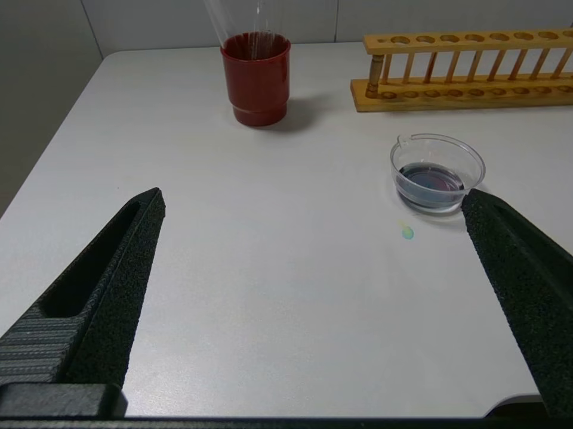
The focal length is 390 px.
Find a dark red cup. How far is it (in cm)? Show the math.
Pixel: (255, 76)
Endpoints: (255, 32), (255, 126)
Span in the image = 126 - 32 = 94 px
Real span ~ 11.2 cm
Depth = focal length * real span / span in the image = 390 * 11.2 / 94 = 46.5 cm
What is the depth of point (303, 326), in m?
0.30
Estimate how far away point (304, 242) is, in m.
0.36
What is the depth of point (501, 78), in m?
0.53
